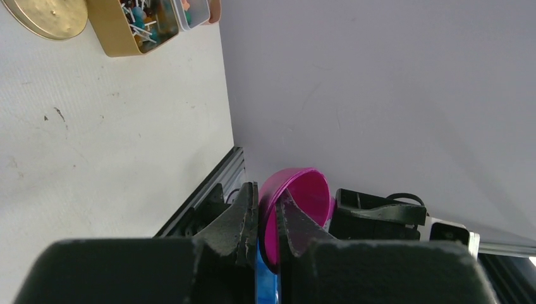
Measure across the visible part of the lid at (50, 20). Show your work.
Physical size ~ 6.4 cm
Opposite edges: (19, 20), (86, 20)
Size in the image = 86 - 19 = 67 px
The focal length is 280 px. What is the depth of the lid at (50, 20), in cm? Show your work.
Distance from the camera = focal length * physical size / size in the image = 280 * 6.4 / 67 = 26.7 cm
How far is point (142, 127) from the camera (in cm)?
42.3
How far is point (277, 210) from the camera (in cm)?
10.1
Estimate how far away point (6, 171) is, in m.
0.243
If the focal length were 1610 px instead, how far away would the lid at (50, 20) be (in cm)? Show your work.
Distance from the camera = focal length * physical size / size in the image = 1610 * 6.4 / 67 = 153.8 cm
